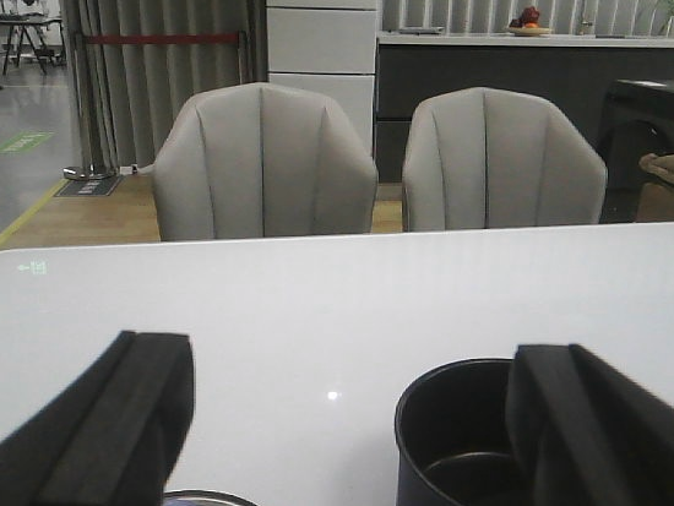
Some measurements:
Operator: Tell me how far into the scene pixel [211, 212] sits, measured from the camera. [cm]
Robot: Approximately 126.9 centimeters
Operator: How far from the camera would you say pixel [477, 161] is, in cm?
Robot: Approximately 136.1 centimeters
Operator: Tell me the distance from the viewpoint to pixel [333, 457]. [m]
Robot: Approximately 0.478 meters
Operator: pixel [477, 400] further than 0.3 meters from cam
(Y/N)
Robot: Y
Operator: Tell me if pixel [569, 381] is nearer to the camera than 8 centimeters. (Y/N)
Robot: N
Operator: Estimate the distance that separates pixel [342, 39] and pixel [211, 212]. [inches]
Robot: Approximately 70.4 inches
